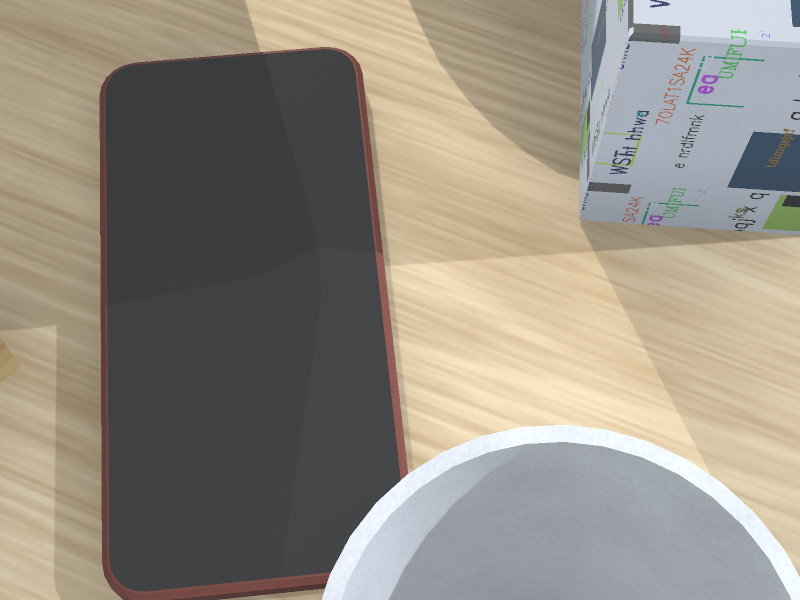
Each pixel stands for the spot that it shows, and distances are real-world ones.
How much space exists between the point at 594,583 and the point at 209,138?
0.508 feet

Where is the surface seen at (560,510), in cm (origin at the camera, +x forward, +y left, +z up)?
(23.1, -2.9, -3.9)

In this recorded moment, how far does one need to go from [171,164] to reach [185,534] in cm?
9.9

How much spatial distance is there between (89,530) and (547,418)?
11.2 cm

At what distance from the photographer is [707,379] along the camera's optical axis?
12.29 inches

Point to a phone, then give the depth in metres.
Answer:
(240, 324), 0.309 metres

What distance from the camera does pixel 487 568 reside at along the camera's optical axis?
0.25 metres

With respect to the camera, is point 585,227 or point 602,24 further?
point 585,227

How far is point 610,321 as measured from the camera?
319mm

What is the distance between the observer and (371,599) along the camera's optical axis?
21.6cm

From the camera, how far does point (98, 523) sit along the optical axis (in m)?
0.30

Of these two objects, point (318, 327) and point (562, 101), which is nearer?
point (318, 327)

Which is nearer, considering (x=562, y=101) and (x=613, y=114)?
(x=613, y=114)

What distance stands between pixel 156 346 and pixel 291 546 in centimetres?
6.0

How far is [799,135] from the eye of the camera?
0.945 feet

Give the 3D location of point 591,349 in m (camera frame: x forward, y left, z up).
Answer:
(0.316, -0.048, -0.012)

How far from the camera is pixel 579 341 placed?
1.038 feet

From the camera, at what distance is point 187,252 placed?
1.041 ft
